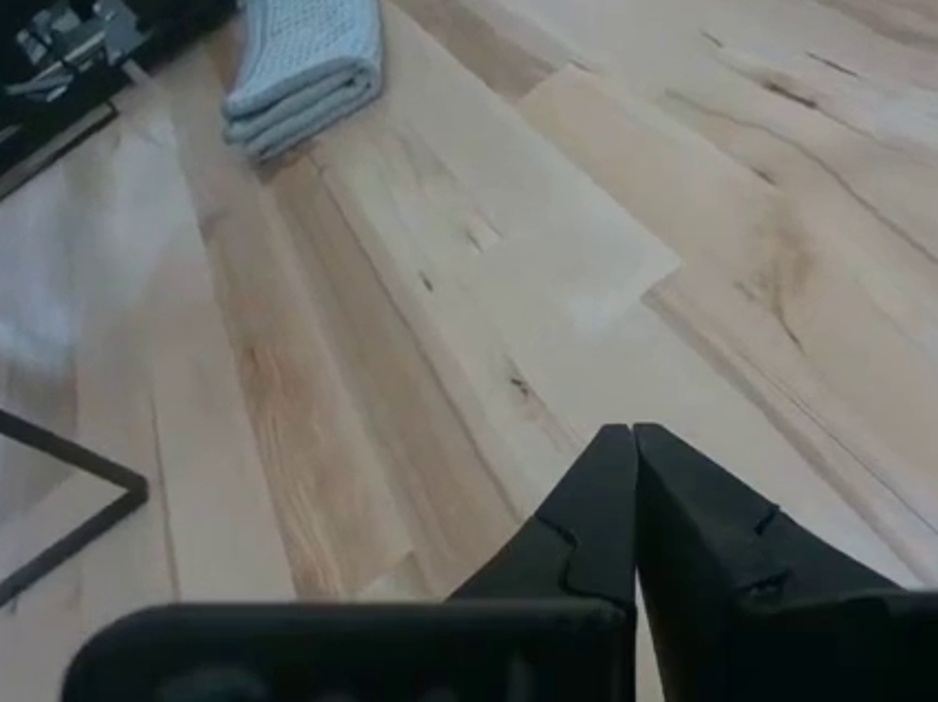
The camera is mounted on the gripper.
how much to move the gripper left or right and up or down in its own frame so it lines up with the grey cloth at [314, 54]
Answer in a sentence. It's 16.2 cm left and 5.9 cm up in the gripper's frame.
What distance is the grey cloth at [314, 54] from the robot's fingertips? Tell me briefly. Roughly 41.4 cm.
